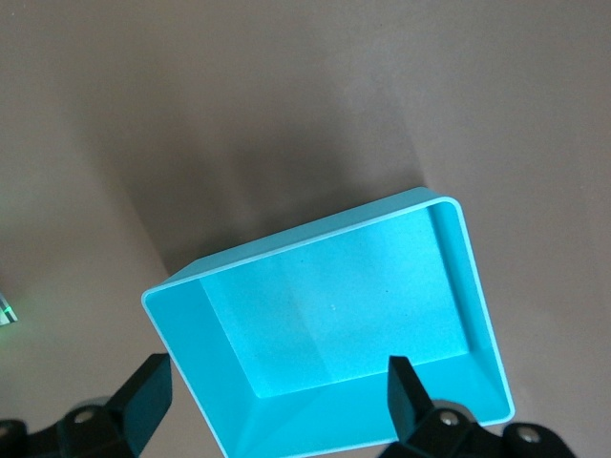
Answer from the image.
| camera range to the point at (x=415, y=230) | 41.9 cm. |
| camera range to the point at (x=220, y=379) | 45.3 cm. |
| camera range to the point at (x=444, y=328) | 45.1 cm. |
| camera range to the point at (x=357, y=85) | 38.3 cm. |
